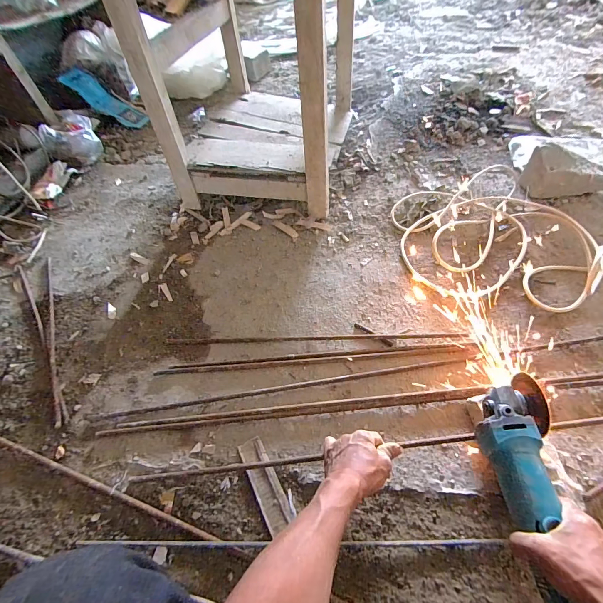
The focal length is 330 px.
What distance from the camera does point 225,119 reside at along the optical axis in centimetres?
110.0

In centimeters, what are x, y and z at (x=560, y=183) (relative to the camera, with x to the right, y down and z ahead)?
(70.2, -32.0, 89.1)

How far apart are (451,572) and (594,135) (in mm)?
1349

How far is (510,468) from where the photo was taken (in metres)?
0.422

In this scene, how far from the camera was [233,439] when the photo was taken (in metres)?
0.602

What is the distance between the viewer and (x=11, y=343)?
0.782m

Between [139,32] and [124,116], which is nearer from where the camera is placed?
[139,32]

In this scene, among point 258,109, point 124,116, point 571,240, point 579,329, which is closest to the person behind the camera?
point 579,329

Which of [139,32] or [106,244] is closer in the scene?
[139,32]

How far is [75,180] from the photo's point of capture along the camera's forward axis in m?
1.157

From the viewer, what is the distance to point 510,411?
45.2 centimetres

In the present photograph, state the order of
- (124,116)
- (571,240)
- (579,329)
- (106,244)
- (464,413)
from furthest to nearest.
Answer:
(124,116) > (106,244) > (571,240) > (579,329) > (464,413)

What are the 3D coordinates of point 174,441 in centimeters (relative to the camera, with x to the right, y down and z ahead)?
(-23.5, 26.0, 60.9)

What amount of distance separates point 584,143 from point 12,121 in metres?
1.941

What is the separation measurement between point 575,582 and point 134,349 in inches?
31.34

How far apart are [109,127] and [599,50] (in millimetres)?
2220

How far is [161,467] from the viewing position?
0.582 metres

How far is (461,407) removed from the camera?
590 mm

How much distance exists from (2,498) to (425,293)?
915mm

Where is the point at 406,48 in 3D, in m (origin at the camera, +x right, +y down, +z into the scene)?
(0.550, -1.329, 1.732)

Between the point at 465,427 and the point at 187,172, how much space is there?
0.917 metres

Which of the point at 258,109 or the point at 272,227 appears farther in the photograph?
the point at 258,109

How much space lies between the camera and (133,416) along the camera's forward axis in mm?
645
